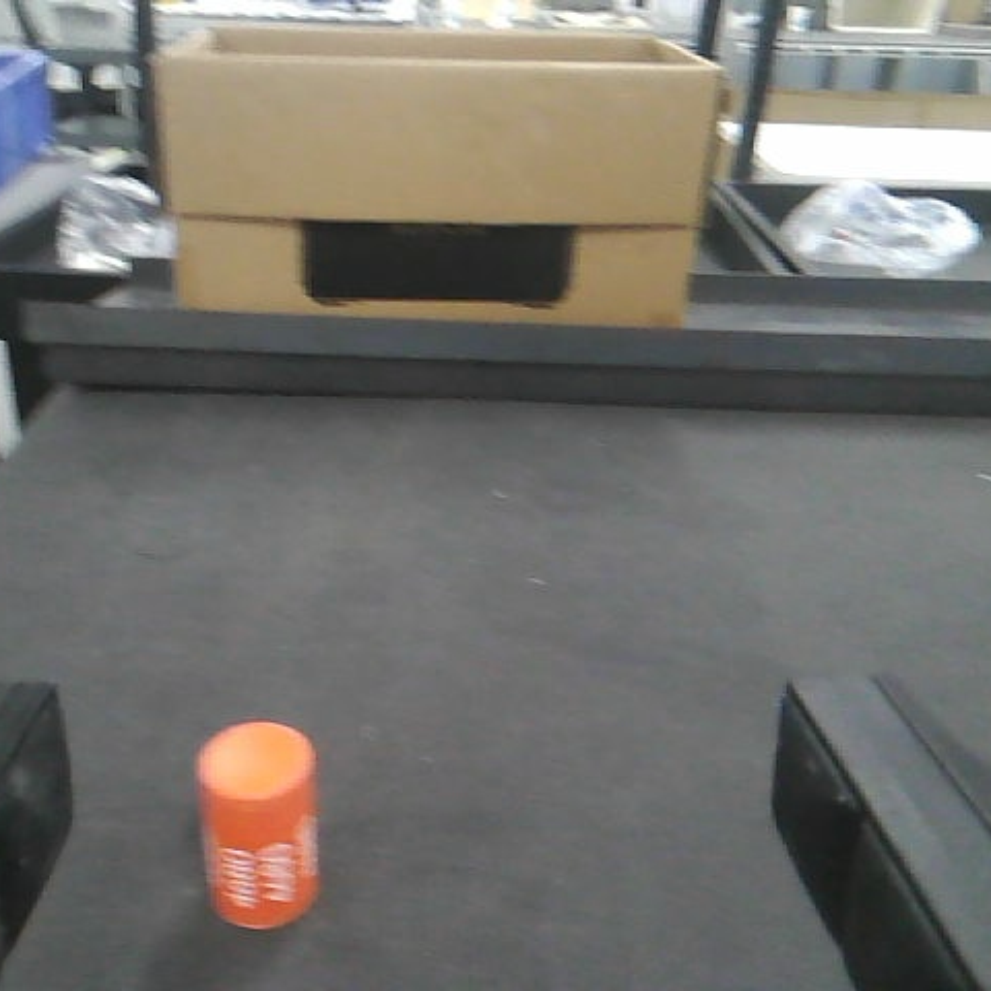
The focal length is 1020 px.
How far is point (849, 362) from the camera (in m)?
0.893
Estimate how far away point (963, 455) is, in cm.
85.4
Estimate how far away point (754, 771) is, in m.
0.539
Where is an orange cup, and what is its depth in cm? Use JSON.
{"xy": [259, 764], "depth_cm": 42.8}
